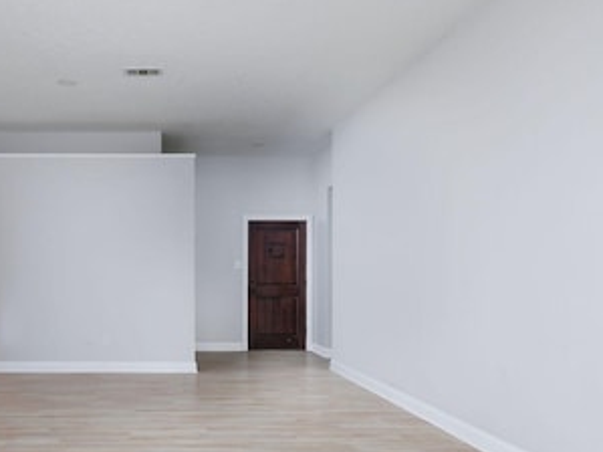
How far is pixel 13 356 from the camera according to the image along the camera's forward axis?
21.0 feet

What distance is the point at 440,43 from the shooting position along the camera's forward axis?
4.79m

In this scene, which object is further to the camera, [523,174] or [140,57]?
[140,57]

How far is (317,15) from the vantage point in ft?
13.7

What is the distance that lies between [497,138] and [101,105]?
3842mm

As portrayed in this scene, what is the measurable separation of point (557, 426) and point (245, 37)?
3209 mm

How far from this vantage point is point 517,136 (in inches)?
149

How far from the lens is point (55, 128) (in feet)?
22.0

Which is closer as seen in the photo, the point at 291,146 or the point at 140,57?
the point at 140,57

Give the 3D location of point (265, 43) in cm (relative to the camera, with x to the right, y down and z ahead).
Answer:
(-31, -136, 460)

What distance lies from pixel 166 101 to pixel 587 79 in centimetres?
387

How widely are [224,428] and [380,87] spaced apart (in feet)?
11.2

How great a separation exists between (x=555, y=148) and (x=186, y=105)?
12.3ft

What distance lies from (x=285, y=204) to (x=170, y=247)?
8.39 ft

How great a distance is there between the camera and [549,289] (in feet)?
11.3

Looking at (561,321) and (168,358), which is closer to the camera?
(561,321)

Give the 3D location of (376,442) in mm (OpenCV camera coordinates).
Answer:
(485, 1481, 4085)

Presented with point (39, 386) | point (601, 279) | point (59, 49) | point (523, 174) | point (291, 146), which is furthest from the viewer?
point (291, 146)

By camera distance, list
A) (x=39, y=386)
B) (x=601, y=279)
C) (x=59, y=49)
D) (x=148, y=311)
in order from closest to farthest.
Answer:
(x=601, y=279)
(x=59, y=49)
(x=39, y=386)
(x=148, y=311)

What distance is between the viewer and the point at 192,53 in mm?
4703

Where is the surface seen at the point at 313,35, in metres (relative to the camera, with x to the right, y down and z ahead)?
(0.05, -1.37, 4.52)

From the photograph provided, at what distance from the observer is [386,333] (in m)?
5.63

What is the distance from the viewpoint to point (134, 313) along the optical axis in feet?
22.2
